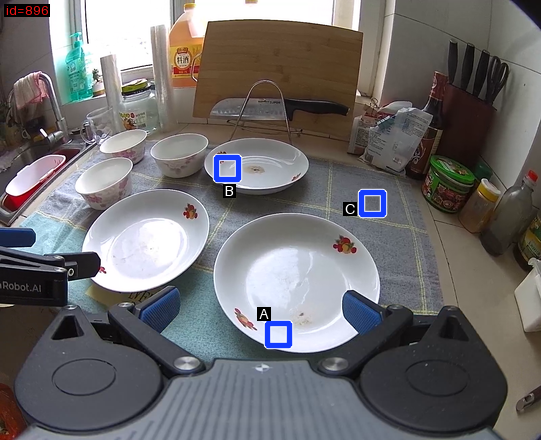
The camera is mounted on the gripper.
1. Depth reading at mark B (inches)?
17.6 inches
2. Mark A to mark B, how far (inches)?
12.4 inches
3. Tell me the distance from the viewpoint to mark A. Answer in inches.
9.0 inches
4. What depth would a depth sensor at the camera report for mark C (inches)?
15.6 inches
